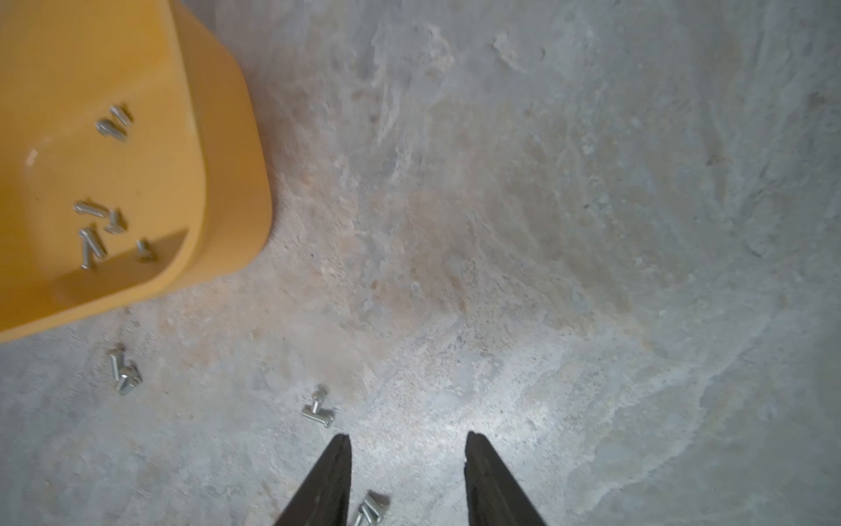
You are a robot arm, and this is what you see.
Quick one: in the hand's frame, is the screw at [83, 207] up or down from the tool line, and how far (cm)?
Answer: 3.1 cm up
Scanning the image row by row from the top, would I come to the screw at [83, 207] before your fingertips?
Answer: yes
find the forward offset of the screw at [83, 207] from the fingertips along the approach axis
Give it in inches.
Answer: 6.6 in
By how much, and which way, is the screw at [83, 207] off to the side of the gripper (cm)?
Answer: 25.8 cm left
